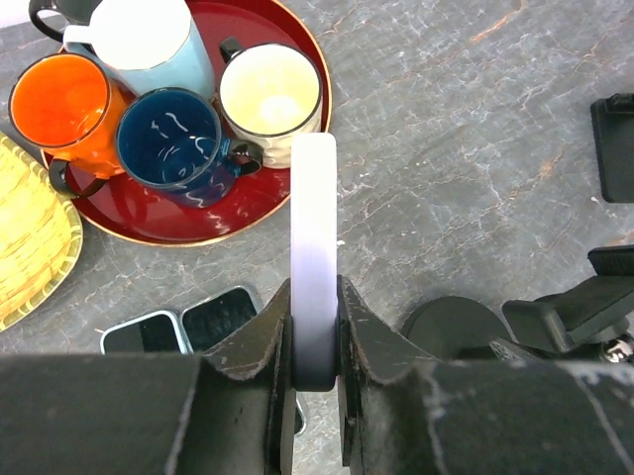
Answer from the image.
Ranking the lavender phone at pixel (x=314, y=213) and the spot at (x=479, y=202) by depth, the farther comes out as the spot at (x=479, y=202).
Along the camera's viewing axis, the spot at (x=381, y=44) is 43.4 cm out.
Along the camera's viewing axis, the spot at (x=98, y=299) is 38.3 cm out.
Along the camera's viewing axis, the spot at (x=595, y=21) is 43.7 cm out.
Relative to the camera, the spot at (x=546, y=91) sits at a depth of 42.1 cm.
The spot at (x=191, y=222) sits 39.2 cm from the camera.
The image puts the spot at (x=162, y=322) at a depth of 36.6 cm.
